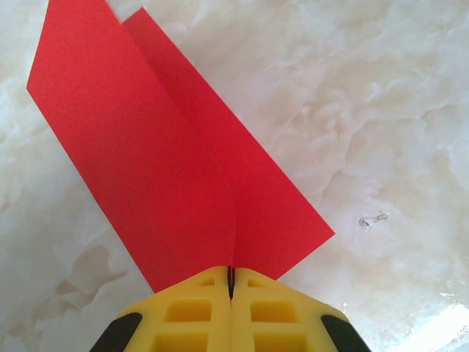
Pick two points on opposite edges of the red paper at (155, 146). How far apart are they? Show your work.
Physical size ≈ 9.8 cm
Edges: (95, 197), (217, 96)
Apparent size = sqrt((217 - 95)^2 + (197 - 96)^2) = 158 px
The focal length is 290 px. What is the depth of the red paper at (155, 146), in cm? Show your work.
Distance = focal length * physical size / apparent size = 290 * 9.8 / 158 = 18.0 cm
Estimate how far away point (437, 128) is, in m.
0.155
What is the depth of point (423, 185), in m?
0.150
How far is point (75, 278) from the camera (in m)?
0.170
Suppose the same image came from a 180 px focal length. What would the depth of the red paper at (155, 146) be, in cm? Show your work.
Distance = focal length * physical size / apparent size = 180 * 9.8 / 158 = 11.2 cm
